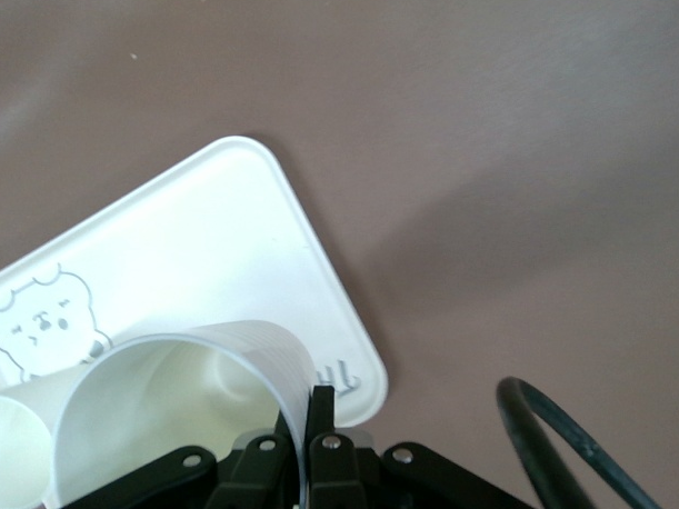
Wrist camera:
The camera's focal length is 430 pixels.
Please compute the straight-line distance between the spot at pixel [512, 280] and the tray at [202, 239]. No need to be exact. 22 cm
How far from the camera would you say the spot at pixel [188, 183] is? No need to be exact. 31 cm
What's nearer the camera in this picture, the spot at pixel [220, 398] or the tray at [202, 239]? the spot at pixel [220, 398]
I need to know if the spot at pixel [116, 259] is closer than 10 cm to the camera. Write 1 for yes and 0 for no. 0
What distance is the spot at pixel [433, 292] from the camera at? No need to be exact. 30 cm
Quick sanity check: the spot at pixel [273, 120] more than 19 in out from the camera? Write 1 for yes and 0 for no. 0
